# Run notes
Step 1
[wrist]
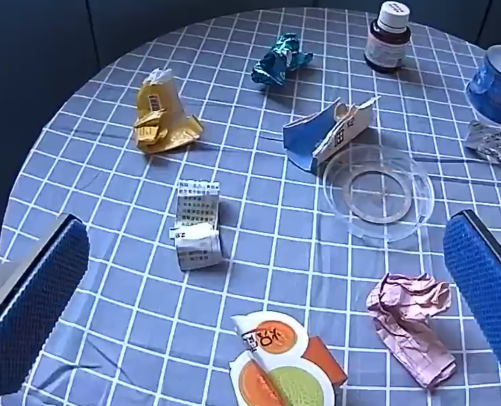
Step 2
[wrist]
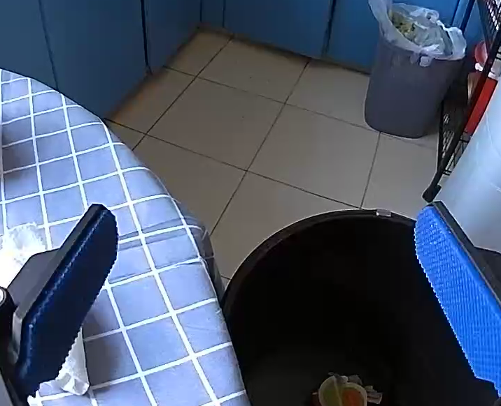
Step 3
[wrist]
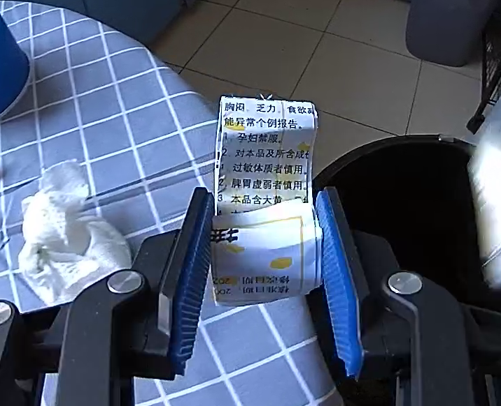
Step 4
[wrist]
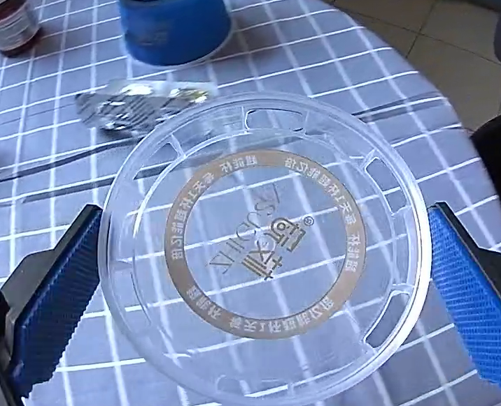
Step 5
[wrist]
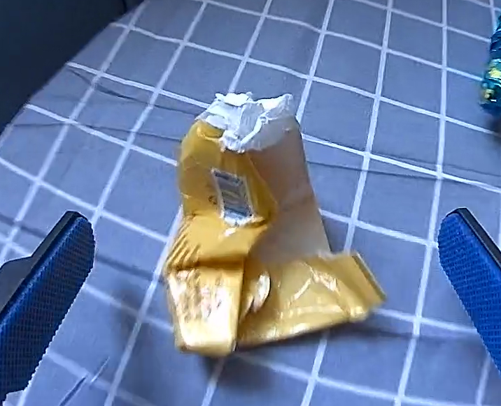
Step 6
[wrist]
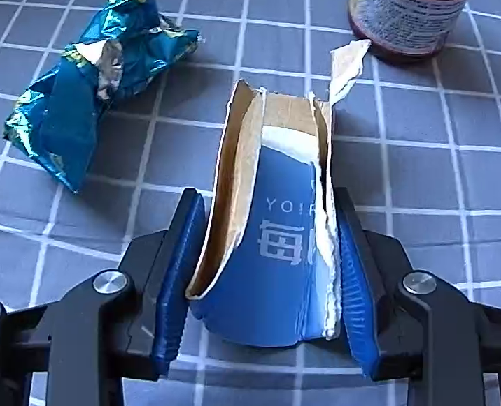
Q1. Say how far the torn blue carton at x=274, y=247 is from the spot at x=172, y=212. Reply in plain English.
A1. In the real scene, the torn blue carton at x=274, y=247 and the spot at x=172, y=212 are separated by 4.3 cm, point to point.

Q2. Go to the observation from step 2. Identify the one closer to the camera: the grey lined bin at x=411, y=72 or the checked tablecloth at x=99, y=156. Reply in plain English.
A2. Comparing the grey lined bin at x=411, y=72 and the checked tablecloth at x=99, y=156, the smaller distance from the camera belongs to the checked tablecloth.

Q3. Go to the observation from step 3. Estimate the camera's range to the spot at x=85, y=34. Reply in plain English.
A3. The estimated depth of the spot at x=85, y=34 from the camera is 27.3 cm.

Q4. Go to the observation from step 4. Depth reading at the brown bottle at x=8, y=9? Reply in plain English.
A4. The z-distance from the camera to the brown bottle at x=8, y=9 is 26.5 cm.

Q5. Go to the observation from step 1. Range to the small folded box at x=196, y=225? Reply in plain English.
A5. Looking through the camera, the small folded box at x=196, y=225 is about 29.9 cm away.

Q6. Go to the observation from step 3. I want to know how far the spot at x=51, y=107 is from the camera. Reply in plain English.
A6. The distance from the camera to the spot at x=51, y=107 is 24.1 cm.

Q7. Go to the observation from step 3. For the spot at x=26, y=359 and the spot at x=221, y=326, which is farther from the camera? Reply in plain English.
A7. Of the two, the spot at x=26, y=359 and the spot at x=221, y=326, the farther is the spot at x=221, y=326.

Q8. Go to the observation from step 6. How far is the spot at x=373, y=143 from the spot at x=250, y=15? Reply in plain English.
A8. The segment joining the spot at x=373, y=143 and the spot at x=250, y=15 has a length of 7.5 cm.

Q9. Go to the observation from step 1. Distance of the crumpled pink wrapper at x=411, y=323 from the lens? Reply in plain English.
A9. The camera sees the crumpled pink wrapper at x=411, y=323 at a depth of 26.2 cm.

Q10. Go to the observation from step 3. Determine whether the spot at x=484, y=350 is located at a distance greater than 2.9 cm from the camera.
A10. Yes.

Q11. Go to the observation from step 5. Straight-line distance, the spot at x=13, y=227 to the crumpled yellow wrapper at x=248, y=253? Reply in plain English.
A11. The crumpled yellow wrapper at x=248, y=253 lies at a distance from the spot at x=13, y=227 of about 8.5 cm.

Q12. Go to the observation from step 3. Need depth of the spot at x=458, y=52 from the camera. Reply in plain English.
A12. Along the camera's viewing axis, the spot at x=458, y=52 is 104.6 cm out.

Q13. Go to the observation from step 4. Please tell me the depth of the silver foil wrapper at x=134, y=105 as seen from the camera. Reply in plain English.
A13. The depth of the silver foil wrapper at x=134, y=105 is 22.3 cm.

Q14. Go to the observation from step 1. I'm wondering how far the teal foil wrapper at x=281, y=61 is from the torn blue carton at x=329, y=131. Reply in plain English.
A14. As the crow flies, the torn blue carton at x=329, y=131 to the teal foil wrapper at x=281, y=61 is 9.1 cm.

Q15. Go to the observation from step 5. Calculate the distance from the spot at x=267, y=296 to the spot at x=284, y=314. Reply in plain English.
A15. Straight-line distance, the spot at x=267, y=296 to the spot at x=284, y=314: 0.8 cm.

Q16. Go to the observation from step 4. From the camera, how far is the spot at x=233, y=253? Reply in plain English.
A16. The photo places the spot at x=233, y=253 at a depth of 12.0 cm.

